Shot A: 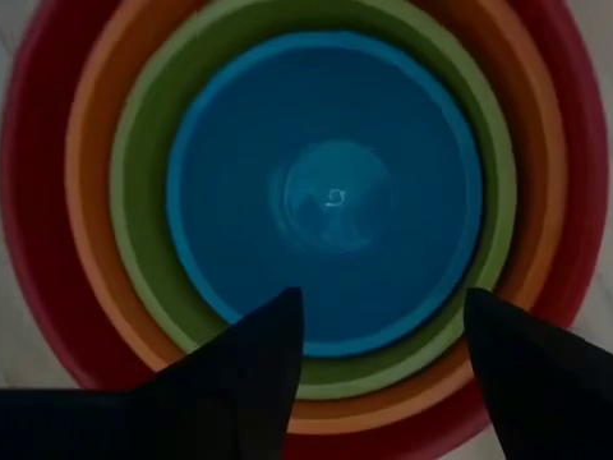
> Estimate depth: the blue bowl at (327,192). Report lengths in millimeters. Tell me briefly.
Maybe 235 mm.
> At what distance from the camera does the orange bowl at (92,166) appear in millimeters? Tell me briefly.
Roughly 210 mm from the viewpoint.
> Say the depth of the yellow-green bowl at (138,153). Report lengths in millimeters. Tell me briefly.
Close to 216 mm.
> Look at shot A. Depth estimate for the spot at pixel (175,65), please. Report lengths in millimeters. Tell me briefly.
Close to 207 mm.
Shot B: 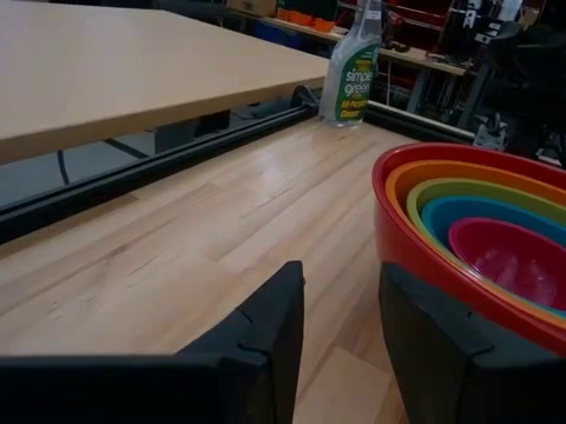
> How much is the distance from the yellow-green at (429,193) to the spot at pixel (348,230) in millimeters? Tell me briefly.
~103 mm
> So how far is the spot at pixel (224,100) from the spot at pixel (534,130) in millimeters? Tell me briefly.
Best guess: 505 mm.
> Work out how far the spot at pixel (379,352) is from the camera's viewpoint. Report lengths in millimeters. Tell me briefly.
260 mm, roughly.
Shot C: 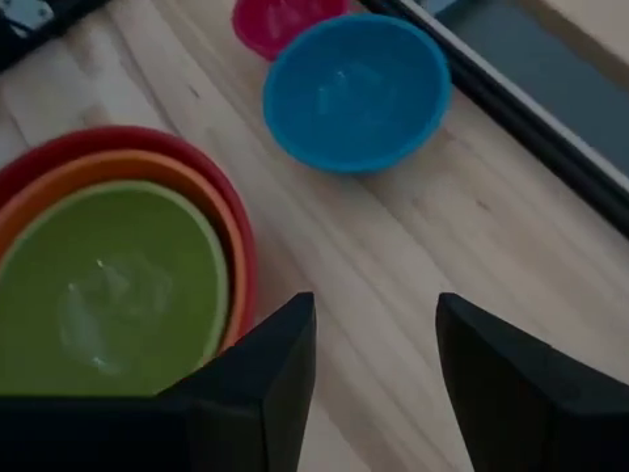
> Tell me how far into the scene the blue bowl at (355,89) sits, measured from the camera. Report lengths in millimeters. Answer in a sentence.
That's 402 mm.
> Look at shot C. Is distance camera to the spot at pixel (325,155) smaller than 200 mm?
no
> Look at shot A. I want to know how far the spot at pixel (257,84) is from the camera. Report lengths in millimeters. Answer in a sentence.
The camera is 213 mm from the spot at pixel (257,84).
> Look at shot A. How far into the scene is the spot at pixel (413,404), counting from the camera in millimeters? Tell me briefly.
Approximately 175 mm.
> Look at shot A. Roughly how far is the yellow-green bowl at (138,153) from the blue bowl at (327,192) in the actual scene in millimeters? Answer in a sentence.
That's roughly 100 mm.
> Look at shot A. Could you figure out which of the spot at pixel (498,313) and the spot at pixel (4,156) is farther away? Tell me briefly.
The spot at pixel (4,156), I'd say.
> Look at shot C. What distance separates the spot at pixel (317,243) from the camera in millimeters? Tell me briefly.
382 mm from the camera.
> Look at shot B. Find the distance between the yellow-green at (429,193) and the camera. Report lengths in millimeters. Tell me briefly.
Roughly 309 mm.
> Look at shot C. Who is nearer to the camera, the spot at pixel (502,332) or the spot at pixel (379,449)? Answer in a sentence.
The spot at pixel (502,332) is nearer.
